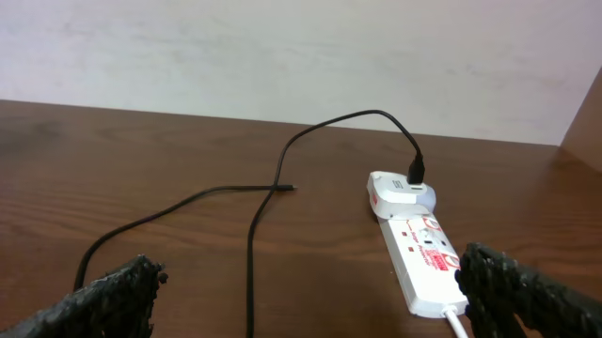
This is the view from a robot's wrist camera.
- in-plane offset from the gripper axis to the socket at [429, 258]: 12 cm to the right, 13 cm down
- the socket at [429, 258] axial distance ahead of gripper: 15 cm
